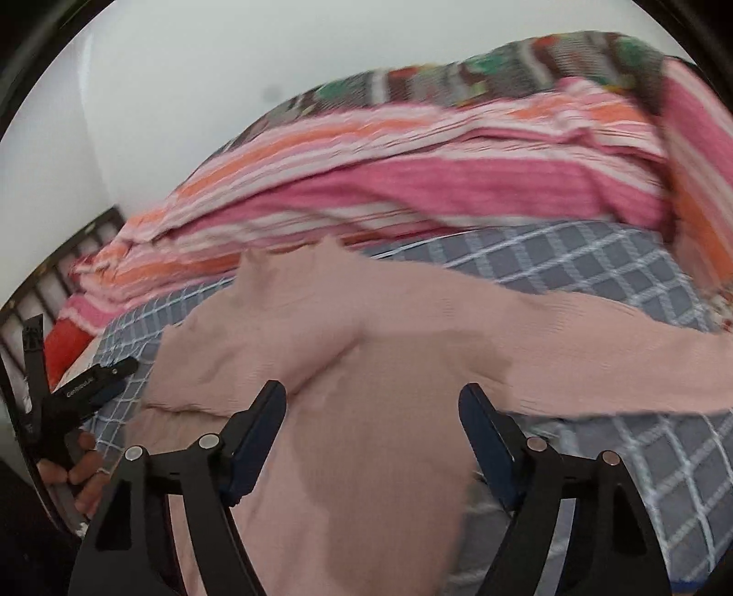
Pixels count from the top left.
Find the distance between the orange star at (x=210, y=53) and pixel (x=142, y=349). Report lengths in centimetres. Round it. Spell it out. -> Not found
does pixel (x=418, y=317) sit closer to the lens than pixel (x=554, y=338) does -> No
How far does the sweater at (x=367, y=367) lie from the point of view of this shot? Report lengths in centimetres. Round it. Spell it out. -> Twenty-one centimetres
